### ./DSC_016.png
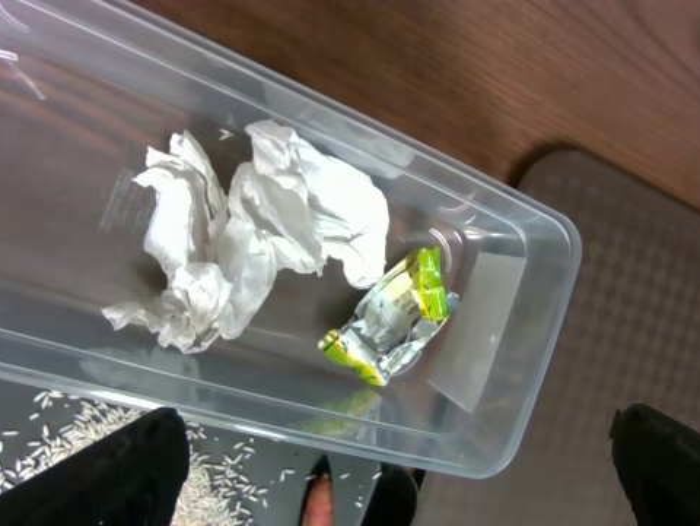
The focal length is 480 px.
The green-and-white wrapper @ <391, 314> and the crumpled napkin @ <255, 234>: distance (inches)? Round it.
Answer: 4
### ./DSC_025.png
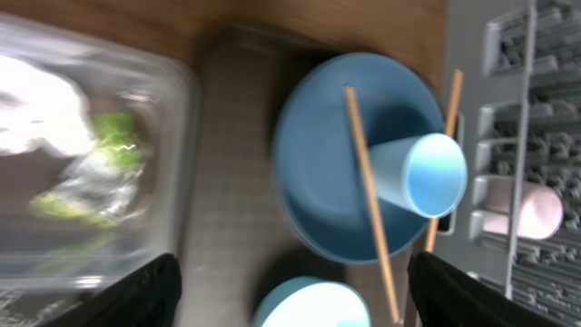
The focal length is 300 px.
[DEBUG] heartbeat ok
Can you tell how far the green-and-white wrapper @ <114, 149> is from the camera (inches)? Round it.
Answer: 8
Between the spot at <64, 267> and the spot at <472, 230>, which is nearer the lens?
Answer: spot at <64, 267>
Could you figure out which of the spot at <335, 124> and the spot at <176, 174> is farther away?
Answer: spot at <335, 124>
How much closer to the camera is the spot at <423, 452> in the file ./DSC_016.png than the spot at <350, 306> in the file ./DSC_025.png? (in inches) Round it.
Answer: 3
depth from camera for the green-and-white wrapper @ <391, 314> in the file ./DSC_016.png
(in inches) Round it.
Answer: 12
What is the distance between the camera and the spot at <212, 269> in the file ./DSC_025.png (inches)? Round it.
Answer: 11
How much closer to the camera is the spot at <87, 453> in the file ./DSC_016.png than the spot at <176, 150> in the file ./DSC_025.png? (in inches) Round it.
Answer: 7
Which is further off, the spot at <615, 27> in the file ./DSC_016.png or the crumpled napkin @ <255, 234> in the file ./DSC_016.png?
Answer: spot at <615, 27> in the file ./DSC_016.png
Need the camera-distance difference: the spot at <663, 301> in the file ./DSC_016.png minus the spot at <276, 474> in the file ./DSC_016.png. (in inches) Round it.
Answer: 3
